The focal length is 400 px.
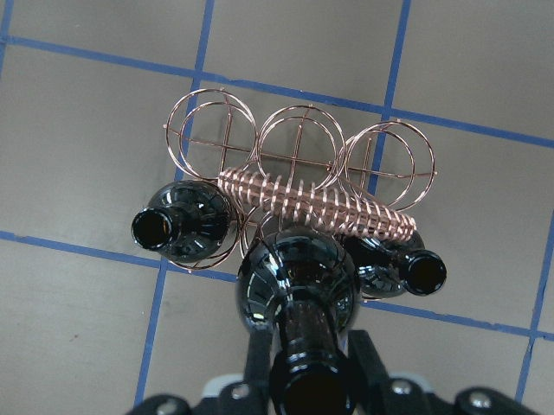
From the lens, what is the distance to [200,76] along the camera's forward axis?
19.28 inches

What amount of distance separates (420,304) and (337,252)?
33.2cm

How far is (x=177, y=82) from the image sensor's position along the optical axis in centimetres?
49.1

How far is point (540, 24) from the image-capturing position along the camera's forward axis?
0.490 metres

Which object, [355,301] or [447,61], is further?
[447,61]

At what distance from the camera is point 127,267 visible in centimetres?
50.1

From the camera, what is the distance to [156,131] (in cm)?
49.4

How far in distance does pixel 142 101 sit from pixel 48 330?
31.3cm

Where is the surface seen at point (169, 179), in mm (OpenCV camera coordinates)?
(-140, -32, 496)

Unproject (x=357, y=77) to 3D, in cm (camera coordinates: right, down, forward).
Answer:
(9.2, -15.7, 49.1)

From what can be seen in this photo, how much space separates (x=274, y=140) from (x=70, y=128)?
25.2 cm

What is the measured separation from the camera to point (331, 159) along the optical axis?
494mm

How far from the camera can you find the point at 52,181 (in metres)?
0.495

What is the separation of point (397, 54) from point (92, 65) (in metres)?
0.375

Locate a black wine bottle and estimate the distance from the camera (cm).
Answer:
[298,281], 19.7 cm

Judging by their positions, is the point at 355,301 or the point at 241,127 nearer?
the point at 355,301

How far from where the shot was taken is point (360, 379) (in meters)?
0.134

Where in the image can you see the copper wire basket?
(298, 147)
